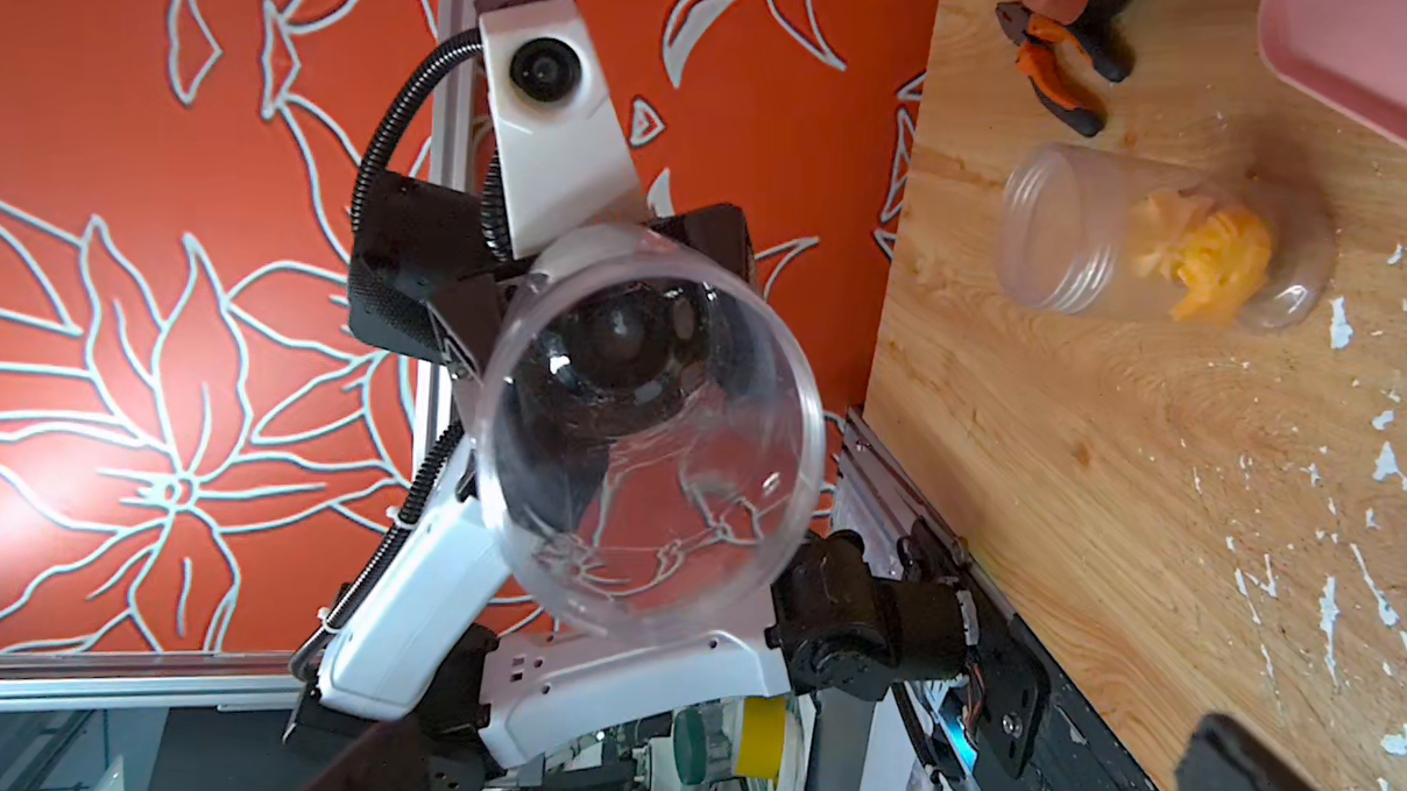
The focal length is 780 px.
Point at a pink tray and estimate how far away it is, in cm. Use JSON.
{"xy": [1369, 4], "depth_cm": 31.9}
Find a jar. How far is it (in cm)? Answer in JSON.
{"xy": [1128, 237], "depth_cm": 29.9}
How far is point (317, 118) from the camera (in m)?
0.67
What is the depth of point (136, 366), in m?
0.68
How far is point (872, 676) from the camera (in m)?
0.53
